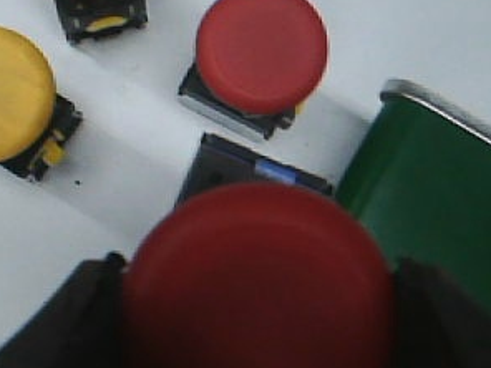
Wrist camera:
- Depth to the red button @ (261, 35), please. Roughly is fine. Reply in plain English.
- From where the picture was taken, the red button @ (261, 35) is about 230 mm away.
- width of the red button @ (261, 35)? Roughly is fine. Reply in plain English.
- To fit around the red button @ (261, 35), the fingers should spread 37 mm.
